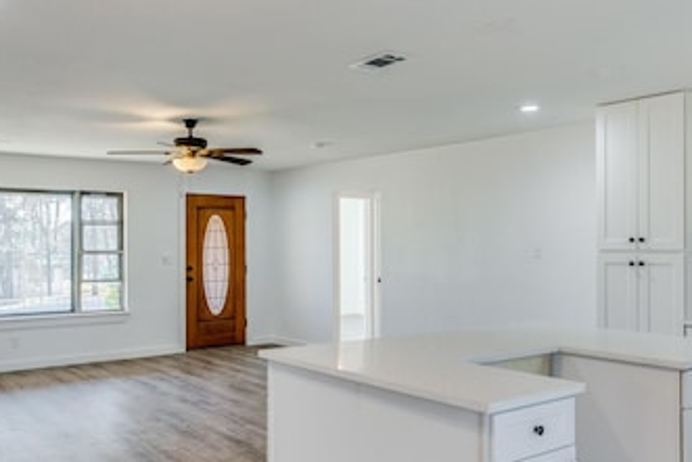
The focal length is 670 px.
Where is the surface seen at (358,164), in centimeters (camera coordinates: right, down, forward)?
(14, -81, 808)

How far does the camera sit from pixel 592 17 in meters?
3.10

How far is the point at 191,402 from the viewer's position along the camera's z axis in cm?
583

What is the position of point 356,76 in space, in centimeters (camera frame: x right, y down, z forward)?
(6, -94, 408)

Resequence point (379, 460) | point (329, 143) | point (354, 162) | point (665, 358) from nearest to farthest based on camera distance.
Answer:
point (379, 460)
point (665, 358)
point (329, 143)
point (354, 162)

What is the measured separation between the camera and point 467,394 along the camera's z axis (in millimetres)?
2174

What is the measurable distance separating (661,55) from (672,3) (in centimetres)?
86

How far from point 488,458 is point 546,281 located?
13.9 ft

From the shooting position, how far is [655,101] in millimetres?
4702

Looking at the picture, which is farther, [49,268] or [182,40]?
[49,268]

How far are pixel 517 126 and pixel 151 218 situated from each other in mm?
4596

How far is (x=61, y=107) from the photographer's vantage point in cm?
479

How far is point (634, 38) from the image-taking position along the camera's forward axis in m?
3.41

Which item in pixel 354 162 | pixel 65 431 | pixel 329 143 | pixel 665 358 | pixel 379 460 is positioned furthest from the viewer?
pixel 354 162

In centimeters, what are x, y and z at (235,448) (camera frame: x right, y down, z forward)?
(-76, 148, 454)

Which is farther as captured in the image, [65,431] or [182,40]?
[65,431]

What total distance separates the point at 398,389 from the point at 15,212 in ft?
21.0

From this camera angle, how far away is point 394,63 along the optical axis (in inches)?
150

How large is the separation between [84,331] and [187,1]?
233 inches

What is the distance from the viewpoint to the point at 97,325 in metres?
7.82

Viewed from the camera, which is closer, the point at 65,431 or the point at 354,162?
the point at 65,431

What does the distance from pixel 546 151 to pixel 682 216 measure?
174 cm

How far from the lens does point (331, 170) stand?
8.42 metres
